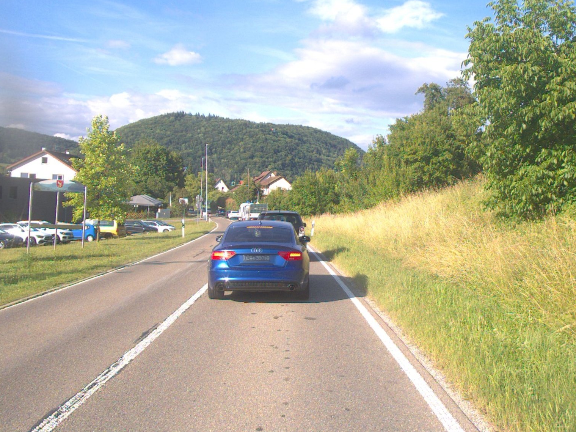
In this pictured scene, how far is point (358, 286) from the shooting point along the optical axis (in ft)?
44.2

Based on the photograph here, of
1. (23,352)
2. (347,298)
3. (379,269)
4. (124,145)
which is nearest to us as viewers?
(23,352)

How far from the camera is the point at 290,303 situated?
1066cm

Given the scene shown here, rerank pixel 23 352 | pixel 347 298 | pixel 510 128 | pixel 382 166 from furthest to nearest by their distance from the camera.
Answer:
pixel 382 166
pixel 510 128
pixel 347 298
pixel 23 352

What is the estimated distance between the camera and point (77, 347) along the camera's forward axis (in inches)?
283

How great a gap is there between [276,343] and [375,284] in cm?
539

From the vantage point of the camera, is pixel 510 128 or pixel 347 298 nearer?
pixel 347 298

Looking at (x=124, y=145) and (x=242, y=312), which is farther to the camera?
(x=124, y=145)

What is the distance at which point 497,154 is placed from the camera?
1613 centimetres

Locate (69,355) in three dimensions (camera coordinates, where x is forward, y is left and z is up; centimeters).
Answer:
(674, 235, -143)

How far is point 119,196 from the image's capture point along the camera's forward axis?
40.6m

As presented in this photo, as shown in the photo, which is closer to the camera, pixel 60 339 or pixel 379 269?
pixel 60 339

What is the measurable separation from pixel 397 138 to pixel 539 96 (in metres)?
31.2

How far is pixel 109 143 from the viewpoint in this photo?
40814 mm

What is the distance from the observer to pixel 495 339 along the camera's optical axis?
6577 millimetres

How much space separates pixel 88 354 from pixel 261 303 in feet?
13.7

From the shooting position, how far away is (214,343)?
7.37 metres

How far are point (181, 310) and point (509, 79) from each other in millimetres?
9612

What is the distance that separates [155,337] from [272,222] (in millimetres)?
4060

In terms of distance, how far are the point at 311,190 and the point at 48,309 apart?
6822 cm

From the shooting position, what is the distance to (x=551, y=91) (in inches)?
600

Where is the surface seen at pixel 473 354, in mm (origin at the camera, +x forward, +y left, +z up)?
(6244, -1916, -1361)

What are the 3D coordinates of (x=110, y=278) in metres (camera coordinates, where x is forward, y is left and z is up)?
(14.64, 4.16, -1.39)
